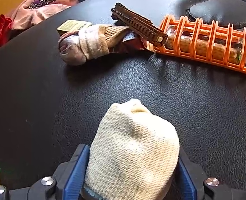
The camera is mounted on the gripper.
The depth at the orange plastic rack at (214, 45) is 15.6 cm.
From the viewpoint, the brown comb at (138, 25) is farther than the cream rolled sock at (133, 158) by approximately 10.0 cm.
The 3D distance between the spot at (115, 175) and the cream rolled sock at (133, 158) comes to 1.5 cm.
The spot at (217, 75) has a depth from the camera of 16.1 cm.
Straight-line distance, the brown comb at (138, 25) to the orange plastic rack at (214, 45): 8.9 cm.
Behind the spot at (115, 175), at a greater camera distance, sits the spot at (36, 18), by 40.9 cm.
